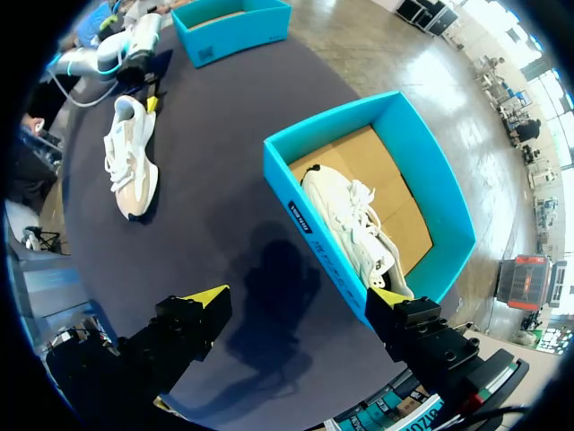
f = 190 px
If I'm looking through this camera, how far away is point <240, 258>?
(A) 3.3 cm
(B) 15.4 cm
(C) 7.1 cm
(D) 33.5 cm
D
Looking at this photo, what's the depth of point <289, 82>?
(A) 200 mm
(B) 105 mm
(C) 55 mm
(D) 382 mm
D
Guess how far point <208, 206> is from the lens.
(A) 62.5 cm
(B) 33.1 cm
B
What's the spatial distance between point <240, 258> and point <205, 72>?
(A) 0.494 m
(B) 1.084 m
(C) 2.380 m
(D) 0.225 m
A
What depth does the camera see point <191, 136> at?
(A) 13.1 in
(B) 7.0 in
A
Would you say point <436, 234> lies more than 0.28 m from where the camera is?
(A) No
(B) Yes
B
